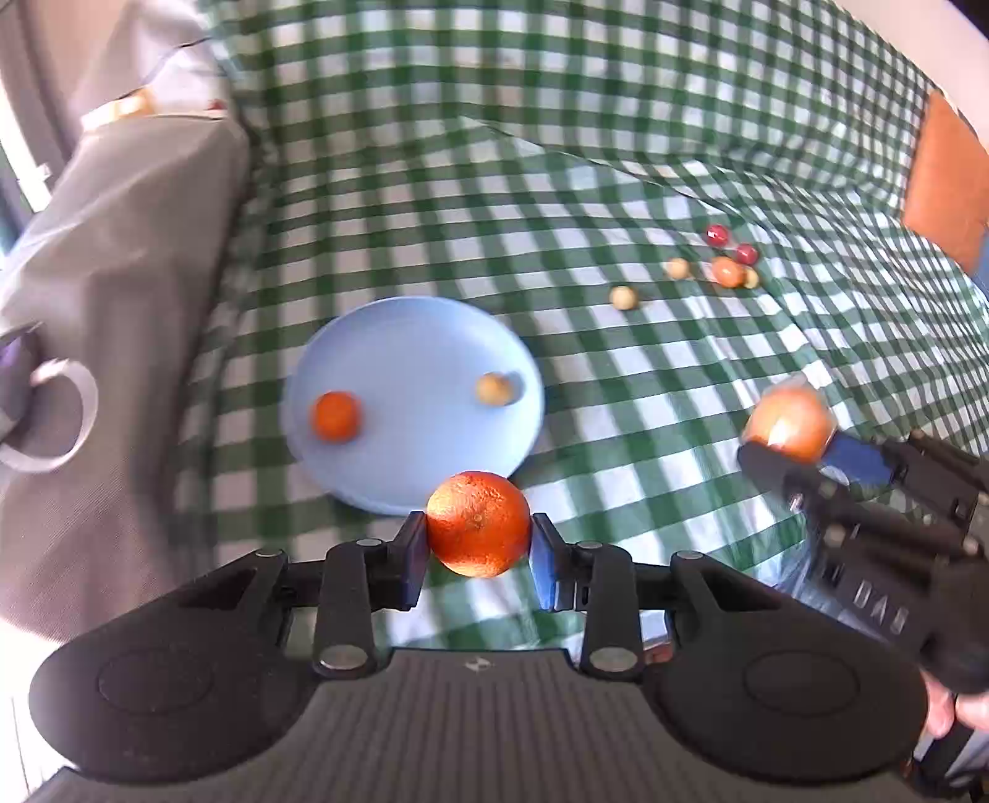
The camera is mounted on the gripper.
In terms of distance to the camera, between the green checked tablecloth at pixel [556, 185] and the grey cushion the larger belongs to the green checked tablecloth.
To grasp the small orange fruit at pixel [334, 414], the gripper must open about 4.0 cm.
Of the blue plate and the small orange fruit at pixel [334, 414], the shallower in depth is the small orange fruit.
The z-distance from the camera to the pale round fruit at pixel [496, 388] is 35.8 cm.
